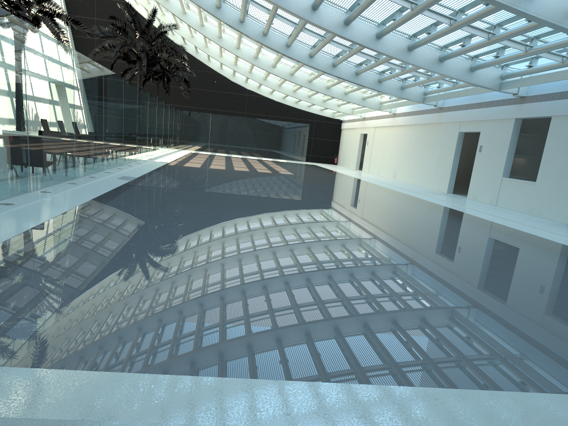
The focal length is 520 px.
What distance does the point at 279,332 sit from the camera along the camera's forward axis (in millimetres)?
3614

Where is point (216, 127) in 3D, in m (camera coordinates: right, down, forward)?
(-4.81, -5.91, 38.28)

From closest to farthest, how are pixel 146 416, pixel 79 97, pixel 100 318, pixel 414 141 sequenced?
pixel 146 416 → pixel 100 318 → pixel 79 97 → pixel 414 141

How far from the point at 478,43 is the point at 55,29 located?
14294 mm

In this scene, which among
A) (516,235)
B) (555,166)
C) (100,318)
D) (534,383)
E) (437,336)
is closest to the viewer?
(534,383)

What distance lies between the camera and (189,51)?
38.2m

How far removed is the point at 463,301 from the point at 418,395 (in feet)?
7.77

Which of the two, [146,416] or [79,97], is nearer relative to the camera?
[146,416]

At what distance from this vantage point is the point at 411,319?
4.24 m

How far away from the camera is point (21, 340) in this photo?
9.89 ft

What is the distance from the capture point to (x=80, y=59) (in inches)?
475

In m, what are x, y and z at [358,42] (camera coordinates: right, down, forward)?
(2.03, -4.58, 15.31)

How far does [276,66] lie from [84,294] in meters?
24.3

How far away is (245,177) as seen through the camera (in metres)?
18.7

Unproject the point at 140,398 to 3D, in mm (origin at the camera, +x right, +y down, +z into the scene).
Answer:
(-708, 907, 2433)

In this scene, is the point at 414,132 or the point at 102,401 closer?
the point at 102,401

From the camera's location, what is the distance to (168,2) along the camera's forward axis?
85.8 feet

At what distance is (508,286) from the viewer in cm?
583

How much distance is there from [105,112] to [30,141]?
232 inches

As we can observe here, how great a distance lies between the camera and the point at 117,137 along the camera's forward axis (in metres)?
16.4

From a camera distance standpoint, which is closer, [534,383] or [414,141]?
[534,383]

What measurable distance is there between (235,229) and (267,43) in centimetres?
1476

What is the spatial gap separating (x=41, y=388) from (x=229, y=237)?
182 inches
